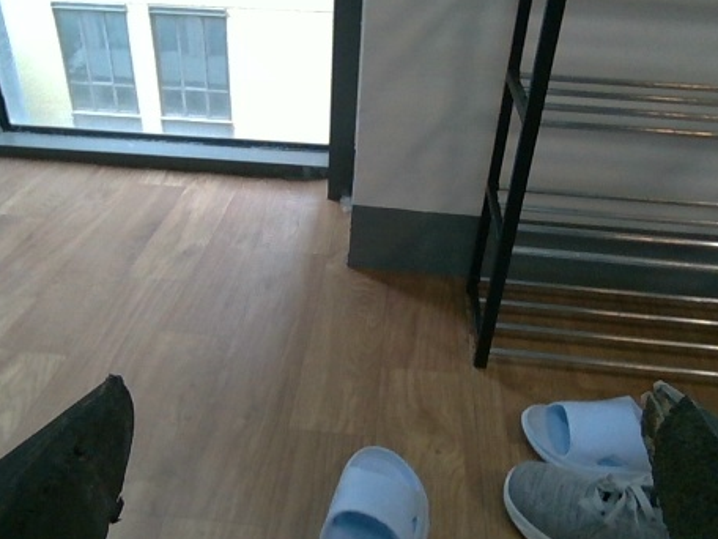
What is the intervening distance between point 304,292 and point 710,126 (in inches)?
23.44

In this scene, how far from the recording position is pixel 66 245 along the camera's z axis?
108.8cm

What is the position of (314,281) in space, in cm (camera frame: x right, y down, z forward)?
(-7.3, 1.9, 100.2)

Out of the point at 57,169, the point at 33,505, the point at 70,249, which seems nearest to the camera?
the point at 33,505

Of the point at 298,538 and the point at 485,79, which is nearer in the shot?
the point at 298,538

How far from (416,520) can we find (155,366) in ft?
1.393

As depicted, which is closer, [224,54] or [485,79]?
[485,79]

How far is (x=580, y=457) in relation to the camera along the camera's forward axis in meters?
0.667

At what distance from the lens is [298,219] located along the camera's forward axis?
1.186 metres

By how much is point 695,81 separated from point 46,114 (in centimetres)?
151.1

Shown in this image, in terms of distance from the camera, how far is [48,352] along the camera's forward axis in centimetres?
83.4

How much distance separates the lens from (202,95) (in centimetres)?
160.9

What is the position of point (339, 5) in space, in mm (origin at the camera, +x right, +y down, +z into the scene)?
(-35, -462, 1095)

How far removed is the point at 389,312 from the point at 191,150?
75.3cm

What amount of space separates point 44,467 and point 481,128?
85.7 cm

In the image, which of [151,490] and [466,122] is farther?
[466,122]

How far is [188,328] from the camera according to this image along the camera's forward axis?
89.0cm

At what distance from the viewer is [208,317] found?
0.913 metres

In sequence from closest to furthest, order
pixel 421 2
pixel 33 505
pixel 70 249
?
pixel 33 505
pixel 421 2
pixel 70 249

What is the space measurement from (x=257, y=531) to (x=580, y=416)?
363mm

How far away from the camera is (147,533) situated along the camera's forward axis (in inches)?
24.39

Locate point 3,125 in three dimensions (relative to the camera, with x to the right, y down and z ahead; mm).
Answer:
(-877, -356, 1495)

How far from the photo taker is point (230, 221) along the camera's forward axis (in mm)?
1180
